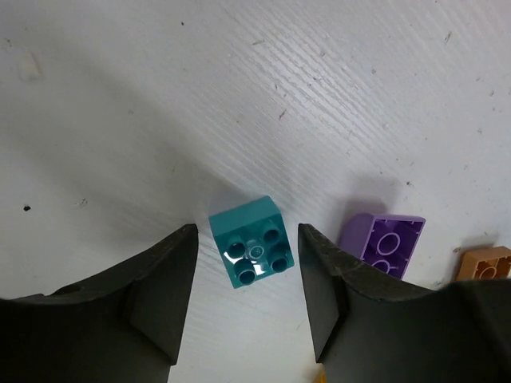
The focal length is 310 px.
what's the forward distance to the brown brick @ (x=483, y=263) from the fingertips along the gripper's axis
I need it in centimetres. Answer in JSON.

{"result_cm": 1.1}

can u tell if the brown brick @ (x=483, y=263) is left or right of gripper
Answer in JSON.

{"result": "right"}

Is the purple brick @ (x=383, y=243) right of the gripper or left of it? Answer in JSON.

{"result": "right"}

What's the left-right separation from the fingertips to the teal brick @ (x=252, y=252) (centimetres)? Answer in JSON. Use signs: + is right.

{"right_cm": 0.4}

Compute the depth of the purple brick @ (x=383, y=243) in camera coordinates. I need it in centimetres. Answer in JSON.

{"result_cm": 16.1}

